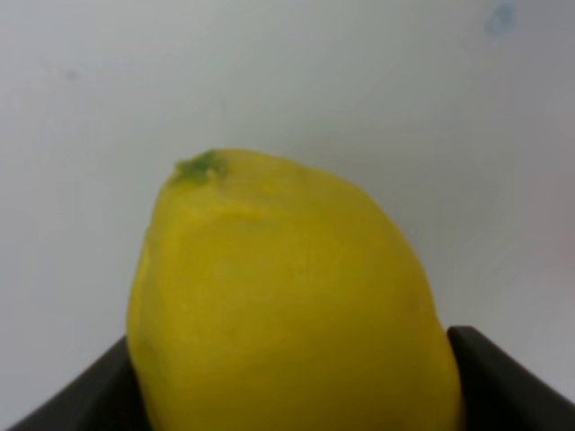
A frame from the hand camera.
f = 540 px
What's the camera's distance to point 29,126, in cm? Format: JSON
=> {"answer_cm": 14}
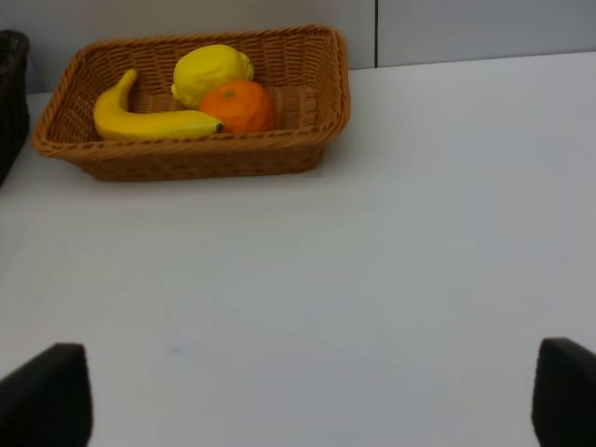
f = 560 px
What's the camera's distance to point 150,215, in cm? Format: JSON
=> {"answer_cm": 55}
